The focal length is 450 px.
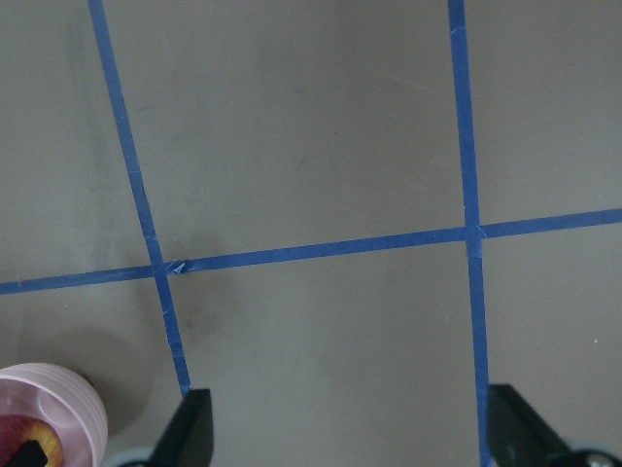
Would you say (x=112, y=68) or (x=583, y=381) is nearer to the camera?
(x=112, y=68)

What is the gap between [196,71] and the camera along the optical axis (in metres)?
0.31

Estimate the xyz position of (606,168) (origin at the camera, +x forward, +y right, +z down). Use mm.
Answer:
(299, 196, -44)

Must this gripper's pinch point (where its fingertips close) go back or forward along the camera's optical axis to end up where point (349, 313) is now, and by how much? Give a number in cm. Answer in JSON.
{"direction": "forward", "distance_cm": 18.0}

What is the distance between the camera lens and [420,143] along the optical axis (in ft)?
1.00

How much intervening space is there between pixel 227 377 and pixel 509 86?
29.7cm

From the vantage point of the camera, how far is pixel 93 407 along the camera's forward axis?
13.49 inches

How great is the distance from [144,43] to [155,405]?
11.11 inches

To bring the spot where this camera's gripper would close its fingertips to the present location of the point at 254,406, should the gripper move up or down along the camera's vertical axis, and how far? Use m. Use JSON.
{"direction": "down", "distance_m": 0.082}

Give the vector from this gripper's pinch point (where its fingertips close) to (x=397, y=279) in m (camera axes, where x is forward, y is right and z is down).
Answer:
(0.170, 0.051, -0.025)

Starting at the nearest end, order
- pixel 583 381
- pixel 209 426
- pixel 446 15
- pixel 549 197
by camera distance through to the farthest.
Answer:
pixel 209 426
pixel 446 15
pixel 549 197
pixel 583 381

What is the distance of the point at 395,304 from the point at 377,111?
0.456ft

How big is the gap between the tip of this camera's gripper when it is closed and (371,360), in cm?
19.4

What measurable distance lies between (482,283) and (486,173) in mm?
79

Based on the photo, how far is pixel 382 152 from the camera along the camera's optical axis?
1.015 feet

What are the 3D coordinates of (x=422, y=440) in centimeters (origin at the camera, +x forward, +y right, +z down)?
(36.2, 8.8, 16.5)

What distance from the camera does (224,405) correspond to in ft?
1.22

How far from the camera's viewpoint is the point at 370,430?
14.29 inches

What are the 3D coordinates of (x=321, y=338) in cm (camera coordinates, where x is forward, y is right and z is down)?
(34.7, 0.7, 7.9)

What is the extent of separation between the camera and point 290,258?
1.095 feet

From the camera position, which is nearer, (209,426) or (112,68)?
(209,426)

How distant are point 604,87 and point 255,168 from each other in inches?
9.25

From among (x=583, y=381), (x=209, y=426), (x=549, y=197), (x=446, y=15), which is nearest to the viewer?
(x=209, y=426)

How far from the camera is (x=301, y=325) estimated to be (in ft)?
1.14

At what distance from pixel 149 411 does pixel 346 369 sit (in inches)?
6.77

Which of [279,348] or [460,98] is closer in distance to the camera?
[460,98]

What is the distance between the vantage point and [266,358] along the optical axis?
1.167 feet
